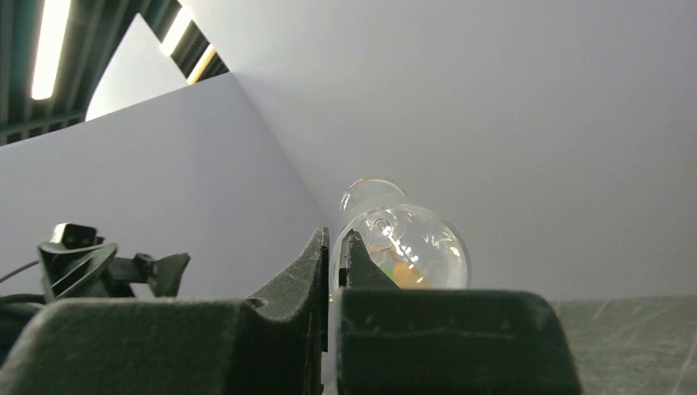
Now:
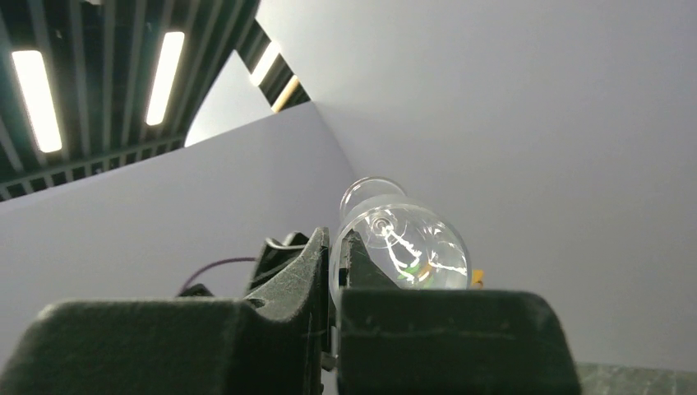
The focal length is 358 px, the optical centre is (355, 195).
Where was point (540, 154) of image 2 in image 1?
[452, 123]
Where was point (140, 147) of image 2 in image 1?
[25, 126]
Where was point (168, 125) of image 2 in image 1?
[60, 100]
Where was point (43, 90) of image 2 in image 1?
out of view
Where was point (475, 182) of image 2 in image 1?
[396, 152]
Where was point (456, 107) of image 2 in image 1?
[376, 79]
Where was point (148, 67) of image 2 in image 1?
[26, 30]
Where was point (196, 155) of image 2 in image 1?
[100, 131]
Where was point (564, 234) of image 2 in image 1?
[473, 196]
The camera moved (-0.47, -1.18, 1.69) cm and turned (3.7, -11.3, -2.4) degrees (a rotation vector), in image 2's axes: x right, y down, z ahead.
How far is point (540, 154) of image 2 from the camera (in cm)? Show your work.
In image 1: (452, 123)
Lens distortion: small
Without the rotation = (452, 123) rotated by (-3.7, 11.3, 2.4) degrees = (534, 148)
Shift in x = 534 - 540 = -6 px, too small to triangulate
Depth by eye ~ 64.4 cm
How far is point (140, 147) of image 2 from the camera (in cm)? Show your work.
In image 1: (25, 126)
Lens distortion: small
Without the rotation = (25, 126) rotated by (-3.7, 11.3, 2.4) degrees = (141, 147)
Shift in x = 141 - 140 = 1 px, too small to triangulate
Depth by eye ~ 331.9 cm
